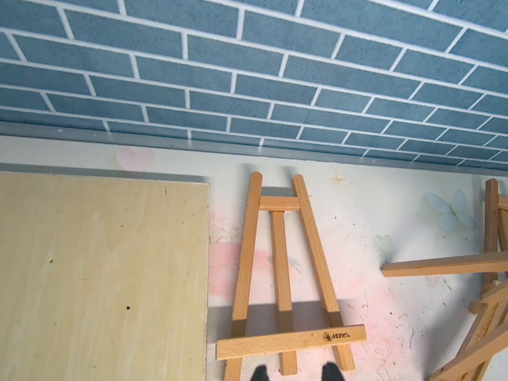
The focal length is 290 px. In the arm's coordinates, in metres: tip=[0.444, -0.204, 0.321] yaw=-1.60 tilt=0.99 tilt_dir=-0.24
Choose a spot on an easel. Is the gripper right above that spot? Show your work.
Easel: at (238, 347)
Going straight down, the gripper lands at: (219, 369)
Offset right in the image ~ 0.015 m
Offset up in the image ~ 0.020 m
Image right, in the arm's axes = (cos(yaw), sin(yaw)) = (cos(-1.60), sin(-1.60)) = (-0.029, -1.000)
Image up, in the arm's axes = (-sin(yaw), cos(yaw)) = (1.000, -0.029)
Move = offset right * image right + offset up * image up = 0.015 * (-0.029, -1.000) + 0.020 * (1.000, -0.029) = (0.020, -0.016) m
Target = tip + move = (0.444, -0.204) + (0.020, -0.016) = (0.464, -0.220) m
Length of the move = sqrt(0.020**2 + (-0.016)**2) = 0.026 m
Lined up (within 0.02 m)? 0.026 >= 0.02, so no
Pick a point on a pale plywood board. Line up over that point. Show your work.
Pale plywood board: at (38, 254)
Going straight down, the gripper lands at: (219, 369)
Offset right in the image ~ -0.224 m
Offset up in the image ~ 0.112 m
Image right, in the arm's axes = (cos(yaw), sin(yaw)) = (cos(-1.60), sin(-1.60)) = (-0.029, -1.000)
Image up, in the arm's axes = (-sin(yaw), cos(yaw)) = (1.000, -0.029)
Move = offset right * image right + offset up * image up = -0.224 * (-0.029, -1.000) + 0.112 * (1.000, -0.029) = (0.118, 0.221) m
Target = tip + move = (0.444, -0.204) + (0.118, 0.221) = (0.562, 0.017) m
Length of the move = sqrt(0.118**2 + 0.221**2) = 0.251 m
Lined up before moving (within 0.02 m)? 0.251 >= 0.02, so no
